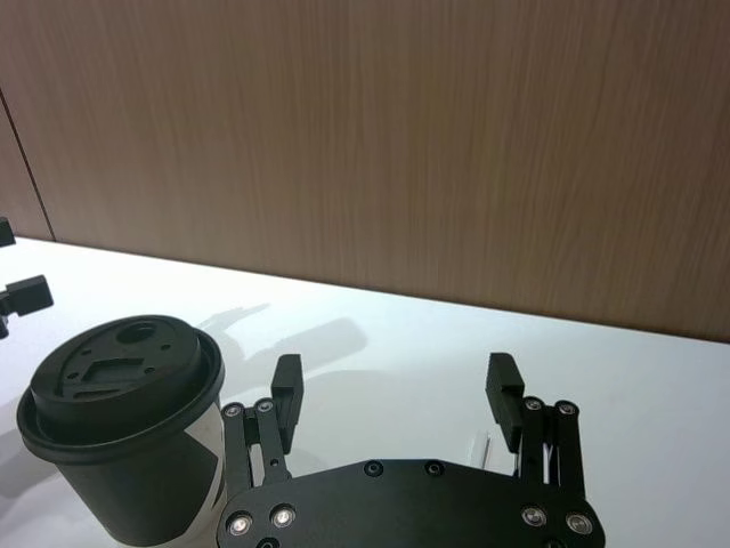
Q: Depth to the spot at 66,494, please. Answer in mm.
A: 260 mm
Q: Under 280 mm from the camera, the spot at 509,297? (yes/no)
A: no
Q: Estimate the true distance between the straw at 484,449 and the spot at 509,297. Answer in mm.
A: 175 mm
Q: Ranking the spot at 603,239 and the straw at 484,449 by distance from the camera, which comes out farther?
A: the spot at 603,239
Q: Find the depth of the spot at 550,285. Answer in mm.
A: 409 mm
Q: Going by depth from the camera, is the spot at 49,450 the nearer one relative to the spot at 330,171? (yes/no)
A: yes
